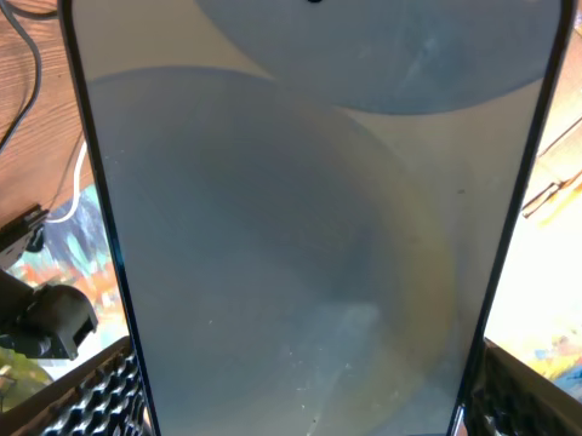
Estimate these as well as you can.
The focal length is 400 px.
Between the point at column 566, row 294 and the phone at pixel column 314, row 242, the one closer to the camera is the phone at pixel column 314, row 242.
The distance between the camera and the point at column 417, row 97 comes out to 68 mm.
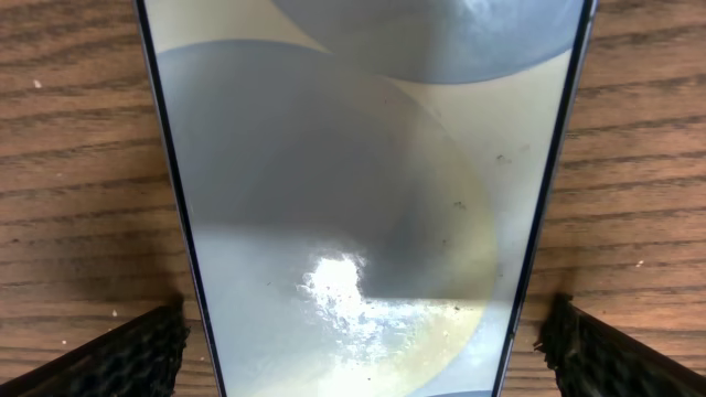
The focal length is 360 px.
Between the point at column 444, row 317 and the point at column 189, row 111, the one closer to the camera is the point at column 189, row 111.
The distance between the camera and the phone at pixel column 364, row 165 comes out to 77 mm.
